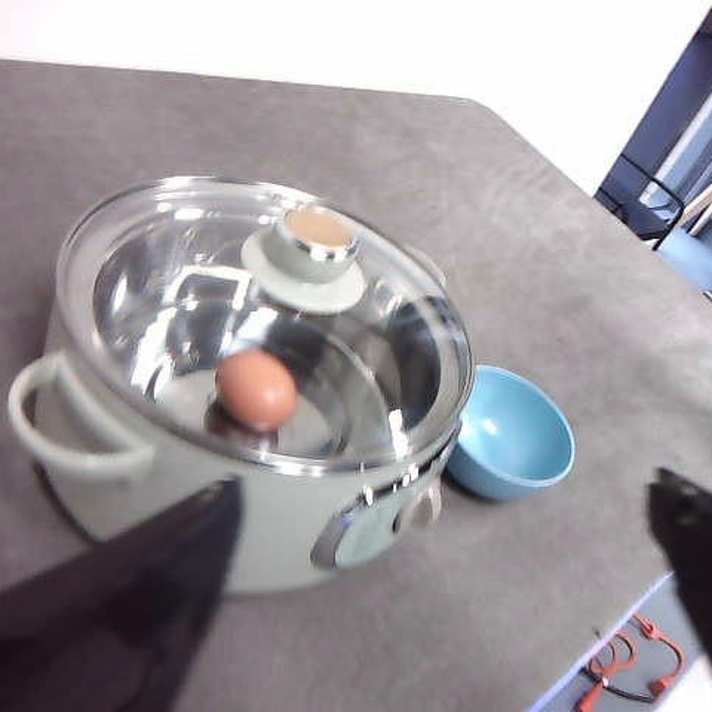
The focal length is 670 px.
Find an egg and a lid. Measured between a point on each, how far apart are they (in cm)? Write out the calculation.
Egg: pixel (254, 381), depth ≈ 40.9 cm
Lid: pixel (189, 273), depth ≈ 43.7 cm
Offset in the image plane ≈ 8.5 cm
Depth offset = 43.7 - 40.9 = 2.8 cm
Distance = √(offset in the image plane² + depth offset²) = √(8.5² + 2.8²) = 8.9 cm
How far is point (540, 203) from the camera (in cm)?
99.1
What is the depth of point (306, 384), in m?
0.488
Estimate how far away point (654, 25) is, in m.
1.434
